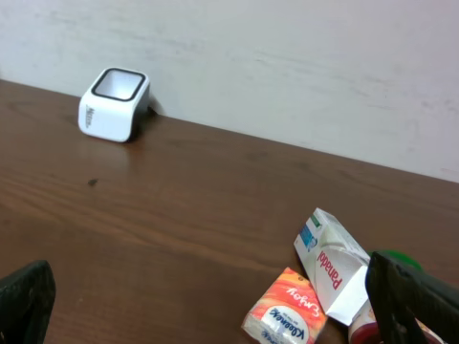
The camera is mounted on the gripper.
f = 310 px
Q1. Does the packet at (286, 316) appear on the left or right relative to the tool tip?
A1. right

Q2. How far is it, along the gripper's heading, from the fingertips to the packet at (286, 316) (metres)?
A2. 0.100 metres

